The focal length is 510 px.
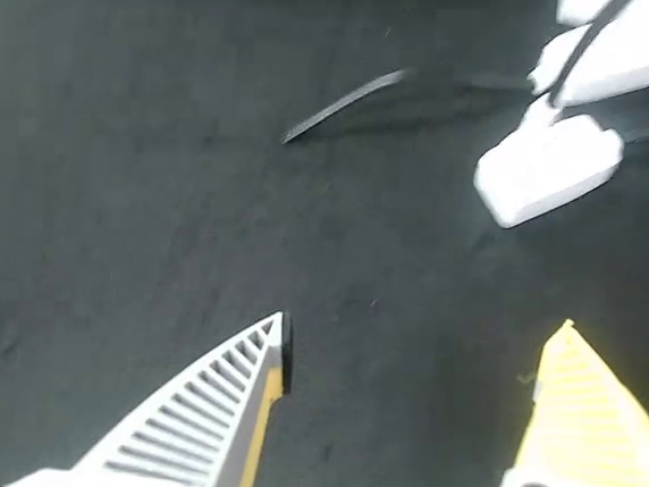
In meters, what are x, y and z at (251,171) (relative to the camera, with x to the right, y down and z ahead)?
(-0.034, -0.034, 0.241)

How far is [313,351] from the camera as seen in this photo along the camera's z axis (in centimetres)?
20.7

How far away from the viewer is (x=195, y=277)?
224mm

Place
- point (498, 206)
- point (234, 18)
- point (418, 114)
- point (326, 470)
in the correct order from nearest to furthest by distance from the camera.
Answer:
point (326, 470) < point (498, 206) < point (418, 114) < point (234, 18)

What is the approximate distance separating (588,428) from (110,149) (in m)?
0.236

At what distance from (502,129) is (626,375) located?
0.113 meters

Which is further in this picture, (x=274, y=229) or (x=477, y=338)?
(x=274, y=229)

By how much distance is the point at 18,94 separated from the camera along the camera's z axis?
0.896ft

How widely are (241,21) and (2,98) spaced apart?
0.134 meters

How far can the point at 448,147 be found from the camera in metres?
0.236

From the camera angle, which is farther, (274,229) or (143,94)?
(143,94)

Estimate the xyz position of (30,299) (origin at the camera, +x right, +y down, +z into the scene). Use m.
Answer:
(-0.131, 0.025, 0.229)

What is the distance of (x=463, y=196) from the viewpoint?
0.226 metres

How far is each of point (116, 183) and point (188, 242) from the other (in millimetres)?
51

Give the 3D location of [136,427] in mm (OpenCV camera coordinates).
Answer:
(-32, 31, 88)

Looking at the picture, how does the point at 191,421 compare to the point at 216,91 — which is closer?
the point at 191,421

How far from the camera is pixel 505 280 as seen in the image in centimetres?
21.1

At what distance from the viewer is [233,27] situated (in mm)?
275

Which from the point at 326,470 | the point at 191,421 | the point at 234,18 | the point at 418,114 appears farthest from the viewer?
the point at 234,18

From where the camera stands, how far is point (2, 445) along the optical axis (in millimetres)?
206

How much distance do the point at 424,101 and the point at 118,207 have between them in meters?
0.153

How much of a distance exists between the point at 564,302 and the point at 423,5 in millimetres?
165

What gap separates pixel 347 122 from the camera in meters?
0.246
